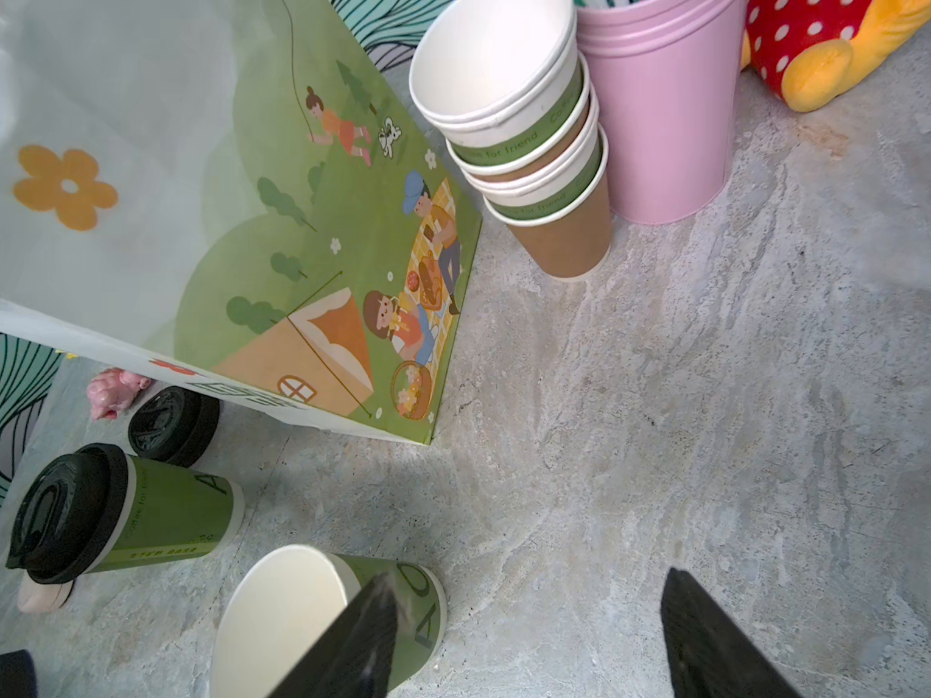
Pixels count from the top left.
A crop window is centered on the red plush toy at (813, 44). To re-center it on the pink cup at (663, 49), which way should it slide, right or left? Left
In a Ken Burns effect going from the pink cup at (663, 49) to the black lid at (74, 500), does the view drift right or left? Left
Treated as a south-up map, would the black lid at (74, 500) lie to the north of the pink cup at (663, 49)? Yes
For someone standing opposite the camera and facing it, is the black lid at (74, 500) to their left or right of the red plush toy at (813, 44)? Right
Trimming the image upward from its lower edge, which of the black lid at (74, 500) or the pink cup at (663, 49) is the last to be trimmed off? The pink cup
